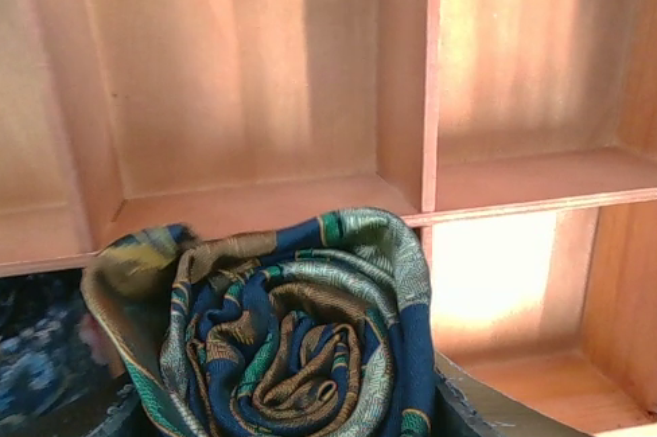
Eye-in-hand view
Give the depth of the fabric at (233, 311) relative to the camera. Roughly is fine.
Depth: 11 centimetres.
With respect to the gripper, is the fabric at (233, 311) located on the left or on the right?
left
